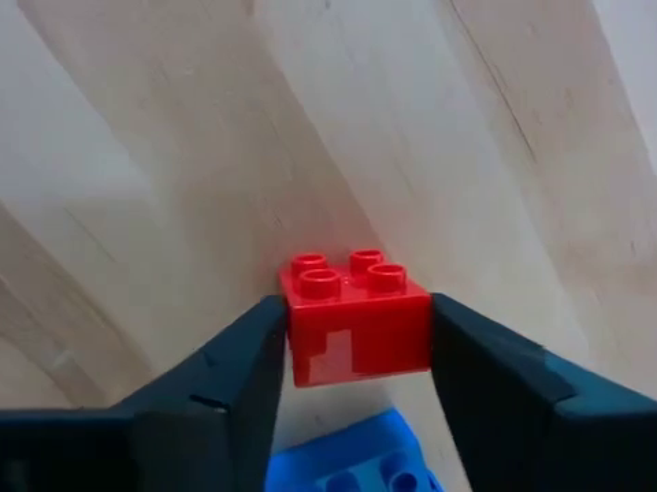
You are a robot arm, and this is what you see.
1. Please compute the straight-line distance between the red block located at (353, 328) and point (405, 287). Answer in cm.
1.7 cm or so.
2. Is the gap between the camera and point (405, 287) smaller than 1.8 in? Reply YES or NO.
NO.
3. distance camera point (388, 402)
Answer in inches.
I'd say 5.7 in.
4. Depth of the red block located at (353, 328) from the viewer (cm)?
Estimated at 10.0 cm.
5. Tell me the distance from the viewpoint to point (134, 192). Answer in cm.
It's roughly 11.6 cm from the lens.
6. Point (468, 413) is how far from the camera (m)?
Point (468, 413) sits about 0.087 m away.
